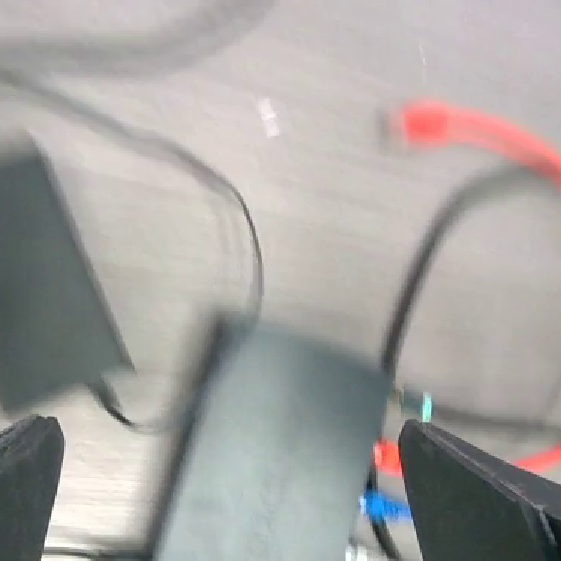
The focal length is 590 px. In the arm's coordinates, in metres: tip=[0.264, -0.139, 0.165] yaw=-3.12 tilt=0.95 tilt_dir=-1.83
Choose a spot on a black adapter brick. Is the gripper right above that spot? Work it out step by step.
Black adapter brick: pixel (258, 524)
Spot straight below the gripper: (122, 405)
Gap right in the image ~ 0.063 m
Gap up in the image ~ -0.059 m
Image right, in the arm's axes = (cos(yaw), sin(yaw)) = (cos(-3.12), sin(-3.12)) = (-1.000, -0.022)
Image up, in the arm's axes = (-sin(yaw), cos(yaw)) = (0.022, -1.000)
Move = gap right * image right + gap up * image up = 0.063 * (-1.000, -0.022) + (-0.059) * (0.022, -1.000) = (-0.064, 0.058) m
New position = tip + move = (0.264, -0.139) + (-0.064, 0.058) = (0.200, -0.081) m
Distance to move = sqrt((-0.064)**2 + 0.058**2) = 0.086 m
Lined up (within 0.02 m)? 0.086 >= 0.02, so no
